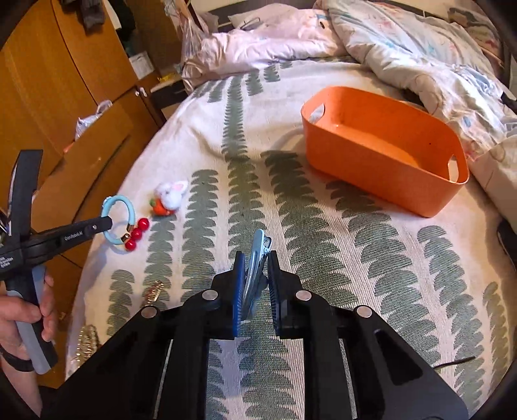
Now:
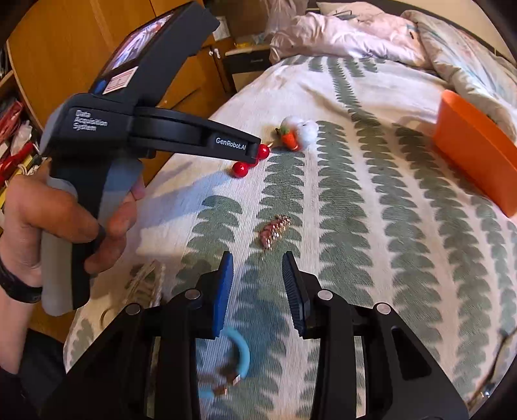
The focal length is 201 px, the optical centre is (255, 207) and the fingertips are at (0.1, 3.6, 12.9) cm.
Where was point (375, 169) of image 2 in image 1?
[236, 216]
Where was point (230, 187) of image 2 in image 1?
[126, 260]
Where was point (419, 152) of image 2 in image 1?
[294, 177]
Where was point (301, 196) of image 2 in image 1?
[171, 260]
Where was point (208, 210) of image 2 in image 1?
[115, 282]
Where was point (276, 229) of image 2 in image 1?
[154, 293]
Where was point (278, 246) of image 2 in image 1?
[156, 306]
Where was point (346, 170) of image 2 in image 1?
[207, 226]
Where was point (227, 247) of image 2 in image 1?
[128, 310]
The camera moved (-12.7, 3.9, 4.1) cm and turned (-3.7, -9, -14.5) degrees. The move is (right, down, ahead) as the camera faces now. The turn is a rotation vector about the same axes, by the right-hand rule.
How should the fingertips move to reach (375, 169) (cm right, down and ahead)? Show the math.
In image 1: (236, 216)
Lens distortion: too large to triangulate
Depth by eye ~ 20.4 cm
Right of the camera ~ 14.3 cm
Down from the camera ~ -4.5 cm
From the fingertips = (right, down, depth) - fingertips = (14.3, -4.5, 20.4) - (0.1, 3.6, 12.9) = (14.2, -8.1, 7.5) cm
Between the fingers? no
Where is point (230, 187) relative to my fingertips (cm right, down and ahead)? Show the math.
In image 1: (126, 260)
Lens distortion: too large to triangulate
Depth by eye ~ 22.5 cm
Right of the camera = (x - centre x) * depth / focal length = (230 - 255) * 22.5 / 201 = -2.8 cm
Down from the camera = (y - centre y) * depth / focal length = (187 - 207) * 22.5 / 201 = -2.2 cm
From the fingertips = (right, down, depth) - fingertips = (-2.8, -2.2, 22.5) - (0.1, 3.6, 12.9) = (-2.9, -5.8, 9.6) cm
Between the fingers? no
